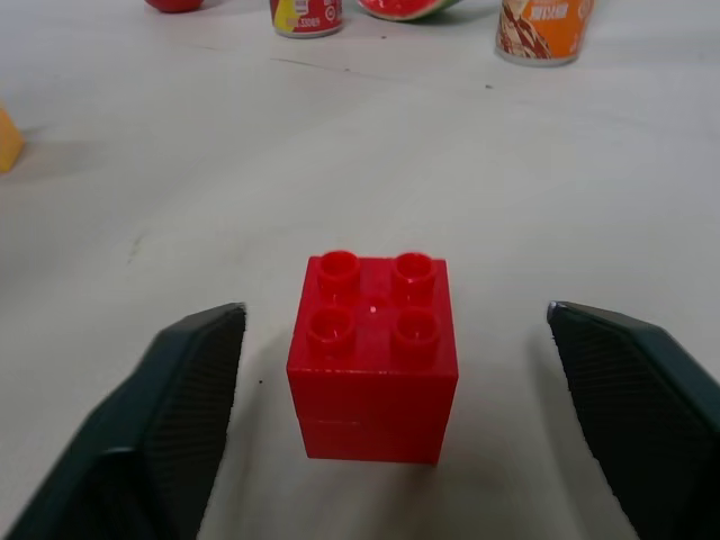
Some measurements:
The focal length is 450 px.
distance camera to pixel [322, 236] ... 15.6cm
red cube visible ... yes
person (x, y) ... no person in this image
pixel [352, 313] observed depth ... 9.1cm
